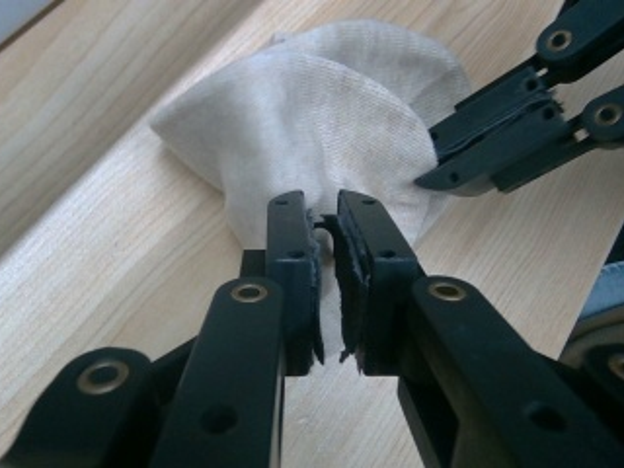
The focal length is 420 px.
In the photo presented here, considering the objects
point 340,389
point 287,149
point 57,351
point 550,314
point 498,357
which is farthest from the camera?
point 550,314

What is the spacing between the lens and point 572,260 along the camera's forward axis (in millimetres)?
181

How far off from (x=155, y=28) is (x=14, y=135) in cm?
5.8

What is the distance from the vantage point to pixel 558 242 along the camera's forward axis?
0.591ft

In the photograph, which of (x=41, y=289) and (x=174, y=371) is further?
(x=41, y=289)

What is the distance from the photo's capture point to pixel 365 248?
81 millimetres

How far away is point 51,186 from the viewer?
0.124 m

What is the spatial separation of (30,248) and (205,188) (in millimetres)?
55

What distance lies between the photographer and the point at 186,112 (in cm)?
10.1

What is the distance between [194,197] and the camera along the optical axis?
5.40 inches

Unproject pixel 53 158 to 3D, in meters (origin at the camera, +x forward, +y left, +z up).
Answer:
(0.126, 0.080, 0.023)

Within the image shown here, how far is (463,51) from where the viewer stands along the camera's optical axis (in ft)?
0.597

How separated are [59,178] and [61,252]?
2.3cm

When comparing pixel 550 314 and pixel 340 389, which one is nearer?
pixel 340 389

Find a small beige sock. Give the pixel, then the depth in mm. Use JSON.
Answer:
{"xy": [316, 125], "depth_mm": 100}

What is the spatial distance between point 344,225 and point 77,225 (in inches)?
3.30

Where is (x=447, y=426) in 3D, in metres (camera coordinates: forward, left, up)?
(0.069, -0.022, -0.031)

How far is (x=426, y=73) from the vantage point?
0.441 feet
